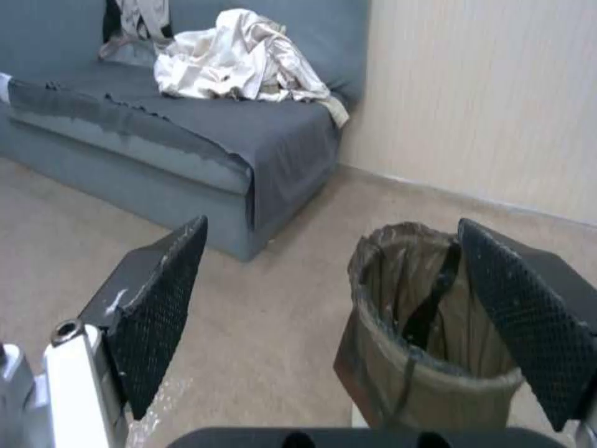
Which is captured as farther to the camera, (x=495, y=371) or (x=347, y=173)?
(x=347, y=173)

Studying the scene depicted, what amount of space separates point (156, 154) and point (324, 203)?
0.608 metres

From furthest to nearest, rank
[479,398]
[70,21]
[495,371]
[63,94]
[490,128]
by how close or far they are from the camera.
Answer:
[70,21], [490,128], [63,94], [495,371], [479,398]

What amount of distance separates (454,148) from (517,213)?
0.307m

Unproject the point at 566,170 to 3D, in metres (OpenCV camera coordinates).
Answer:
(1.006, -0.167, 1.145)

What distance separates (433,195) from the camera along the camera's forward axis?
1.295 meters

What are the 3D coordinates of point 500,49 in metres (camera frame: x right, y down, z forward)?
(0.735, -0.492, 1.107)

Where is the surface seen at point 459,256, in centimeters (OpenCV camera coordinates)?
(26.6, 3.4, 50.5)

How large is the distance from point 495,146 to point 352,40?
0.646 metres

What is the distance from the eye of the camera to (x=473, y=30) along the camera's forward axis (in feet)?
3.675

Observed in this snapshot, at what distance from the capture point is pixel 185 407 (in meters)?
0.560

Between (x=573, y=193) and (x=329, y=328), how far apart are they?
1.095 m

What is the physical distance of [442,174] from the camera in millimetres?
1316

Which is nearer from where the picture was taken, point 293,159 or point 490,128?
point 293,159

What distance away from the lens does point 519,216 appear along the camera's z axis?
3.933 feet

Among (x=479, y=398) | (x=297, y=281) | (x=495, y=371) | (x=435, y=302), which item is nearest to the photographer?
(x=479, y=398)

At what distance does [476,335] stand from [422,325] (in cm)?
9.5

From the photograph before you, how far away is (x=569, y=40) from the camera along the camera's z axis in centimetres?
103.2

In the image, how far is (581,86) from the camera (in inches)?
41.58

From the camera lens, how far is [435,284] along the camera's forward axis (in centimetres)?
53.7

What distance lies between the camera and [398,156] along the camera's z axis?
1362 millimetres

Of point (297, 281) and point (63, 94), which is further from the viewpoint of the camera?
point (63, 94)

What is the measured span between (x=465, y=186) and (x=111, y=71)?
1.553 metres
